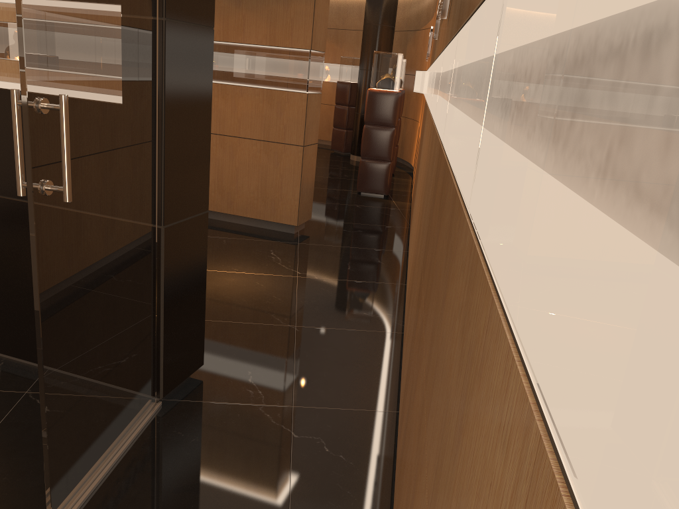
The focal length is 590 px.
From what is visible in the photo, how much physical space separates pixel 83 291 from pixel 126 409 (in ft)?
2.42

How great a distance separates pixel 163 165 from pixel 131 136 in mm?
288

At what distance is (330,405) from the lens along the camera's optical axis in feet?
10.2

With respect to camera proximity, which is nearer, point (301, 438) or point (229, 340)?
point (301, 438)

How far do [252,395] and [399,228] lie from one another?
13.4 ft

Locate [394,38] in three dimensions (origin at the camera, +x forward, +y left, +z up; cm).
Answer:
(1222, -114, 449)

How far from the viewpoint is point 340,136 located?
12647 millimetres

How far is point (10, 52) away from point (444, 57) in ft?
6.95

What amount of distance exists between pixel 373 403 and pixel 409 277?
50.5 inches

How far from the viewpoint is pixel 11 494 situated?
227 centimetres

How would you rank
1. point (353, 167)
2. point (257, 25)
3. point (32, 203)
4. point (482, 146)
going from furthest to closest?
point (353, 167) → point (257, 25) → point (32, 203) → point (482, 146)

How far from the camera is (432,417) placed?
1202 mm

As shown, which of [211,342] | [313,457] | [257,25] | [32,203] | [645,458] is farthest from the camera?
[257,25]

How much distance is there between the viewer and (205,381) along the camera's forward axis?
320 centimetres

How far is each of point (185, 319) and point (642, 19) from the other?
2852 millimetres

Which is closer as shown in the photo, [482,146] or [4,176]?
[482,146]

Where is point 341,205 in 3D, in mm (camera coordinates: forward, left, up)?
(7808, -31, 656)

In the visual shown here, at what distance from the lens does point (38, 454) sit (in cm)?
251

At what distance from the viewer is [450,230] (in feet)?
4.40

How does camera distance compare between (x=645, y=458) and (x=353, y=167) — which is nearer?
(x=645, y=458)

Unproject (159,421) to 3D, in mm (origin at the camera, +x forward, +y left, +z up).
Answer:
(2811, 861, -800)

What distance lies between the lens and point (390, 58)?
805 centimetres

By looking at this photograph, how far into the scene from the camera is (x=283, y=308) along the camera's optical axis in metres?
4.27
